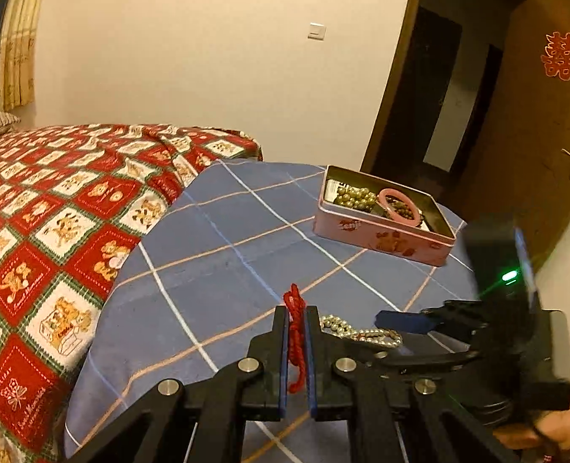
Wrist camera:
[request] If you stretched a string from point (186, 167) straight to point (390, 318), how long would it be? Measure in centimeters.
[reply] ~39 cm
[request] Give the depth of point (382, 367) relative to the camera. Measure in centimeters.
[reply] It's about 13 cm away.
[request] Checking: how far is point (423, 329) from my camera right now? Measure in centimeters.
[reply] It's roughly 18 cm from the lens.
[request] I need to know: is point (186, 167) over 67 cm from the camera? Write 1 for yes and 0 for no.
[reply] 0
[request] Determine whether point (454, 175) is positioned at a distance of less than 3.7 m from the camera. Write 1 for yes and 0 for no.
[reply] 1
